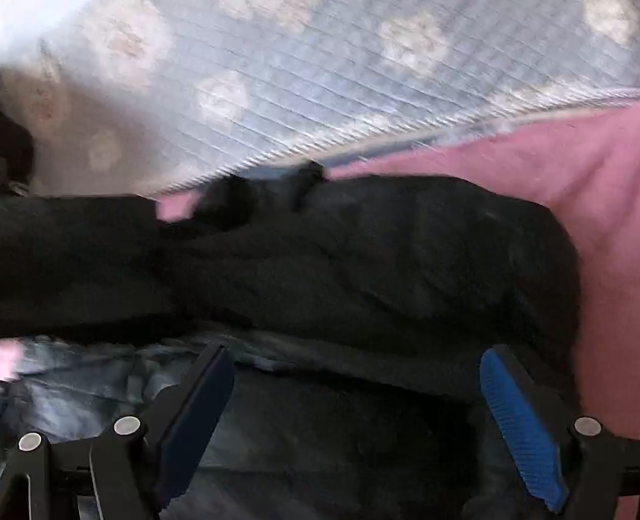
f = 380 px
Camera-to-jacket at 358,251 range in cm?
about 28.1 centimeters

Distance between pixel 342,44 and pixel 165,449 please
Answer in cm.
about 52.6 centimeters

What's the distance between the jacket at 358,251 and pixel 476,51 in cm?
about 35.6 centimeters

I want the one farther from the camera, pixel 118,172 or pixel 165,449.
pixel 118,172

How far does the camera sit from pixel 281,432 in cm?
about 17.6 centimeters

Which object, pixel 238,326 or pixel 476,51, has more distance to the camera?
pixel 476,51

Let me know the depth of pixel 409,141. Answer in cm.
about 47.2 centimeters

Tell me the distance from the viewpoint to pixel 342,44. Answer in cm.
about 46.6 centimeters

